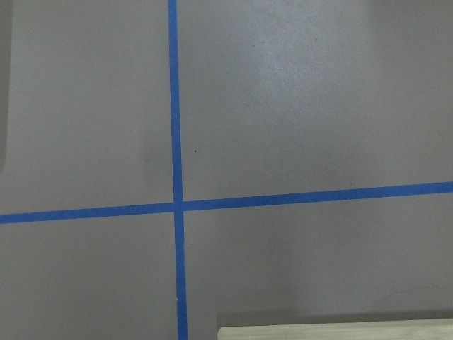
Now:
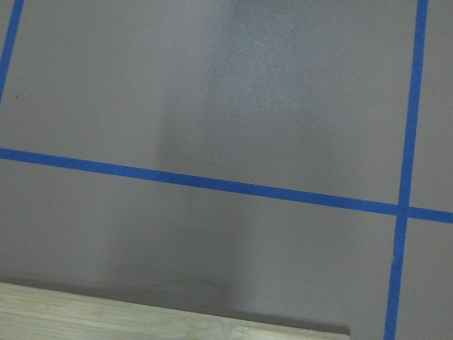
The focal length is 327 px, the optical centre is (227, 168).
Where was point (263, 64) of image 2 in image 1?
[419, 66]
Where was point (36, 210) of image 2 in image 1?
[240, 252]
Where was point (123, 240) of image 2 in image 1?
[332, 263]
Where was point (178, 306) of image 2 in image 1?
[406, 316]
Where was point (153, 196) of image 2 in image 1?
[348, 215]
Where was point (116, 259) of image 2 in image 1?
[330, 283]
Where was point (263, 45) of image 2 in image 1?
[413, 49]
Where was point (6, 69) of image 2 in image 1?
[176, 129]
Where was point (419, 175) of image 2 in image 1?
out of view
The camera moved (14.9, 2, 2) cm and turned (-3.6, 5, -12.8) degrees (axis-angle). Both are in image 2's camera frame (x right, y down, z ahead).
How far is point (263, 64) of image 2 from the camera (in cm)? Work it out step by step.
Same point in image 1: (419, 66)
Lens distortion: small
Corrected for the turn = (419, 66) rotated by (3.6, -5, 12.8) degrees = (405, 90)
Parallax in x = 405 - 263 = 142 px
Pixels from centre = 405 - 227 = 178 px
Depth = (focal length * move right - pixels from centre * move ahead) / parallax = (327 * 14.9 - 178 * 2) / 142 = (4872.3 - 356) / 142 = 4516.3 / 142 = 31.8 cm
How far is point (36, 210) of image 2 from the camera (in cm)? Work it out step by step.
Same point in image 1: (240, 252)
Lens distortion: small
Corrected for the turn = (240, 252) rotated by (3.6, -5, 12.8) degrees = (195, 228)
Parallax in x = 195 - 36 = 159 px
Pixels from centre = 195 - 227 = -32 px
Depth = (focal length * move right - pixels from centre * move ahead) / parallax = (327 * 14.9 - (-32) * 2) / 159 = (4872.3 - (-64)) / 159 = 4936.3 / 159 = 31.0 cm
